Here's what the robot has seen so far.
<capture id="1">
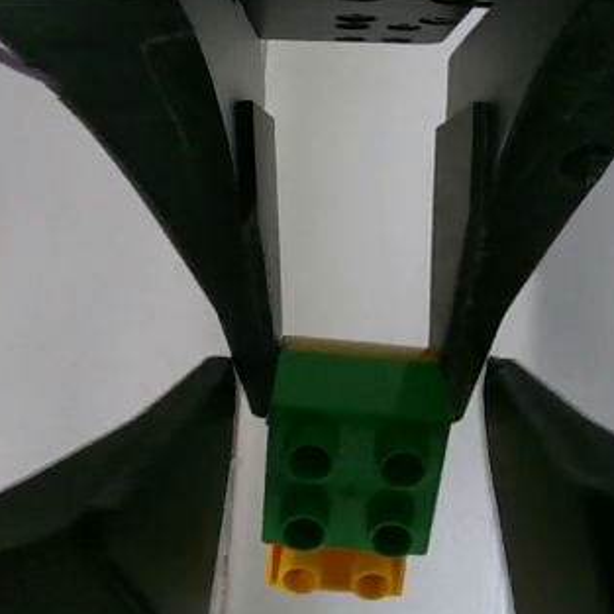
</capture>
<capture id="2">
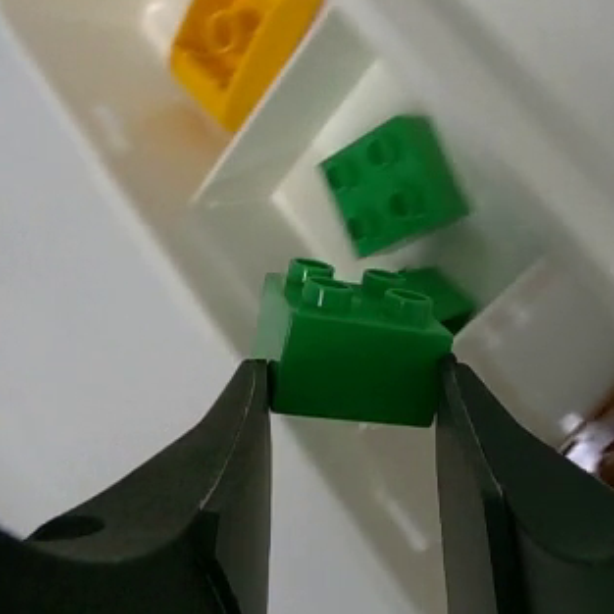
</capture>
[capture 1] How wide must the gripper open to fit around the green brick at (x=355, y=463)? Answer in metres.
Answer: 0.031 m.
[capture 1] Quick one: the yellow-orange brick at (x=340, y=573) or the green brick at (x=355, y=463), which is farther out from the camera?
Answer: The yellow-orange brick.
